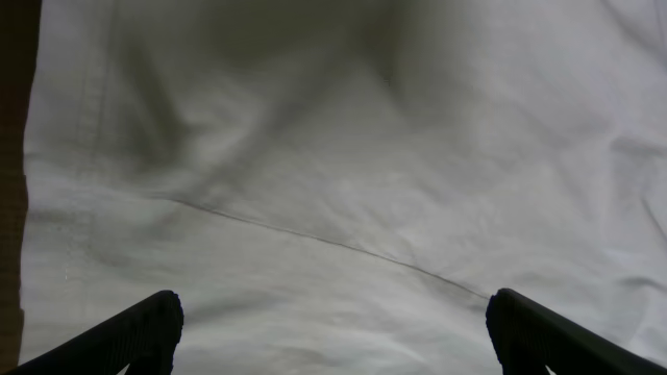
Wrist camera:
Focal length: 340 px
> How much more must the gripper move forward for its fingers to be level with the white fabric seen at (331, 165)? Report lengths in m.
0.072
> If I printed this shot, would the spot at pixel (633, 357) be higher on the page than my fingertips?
no
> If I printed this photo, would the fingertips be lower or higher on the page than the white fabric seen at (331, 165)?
lower
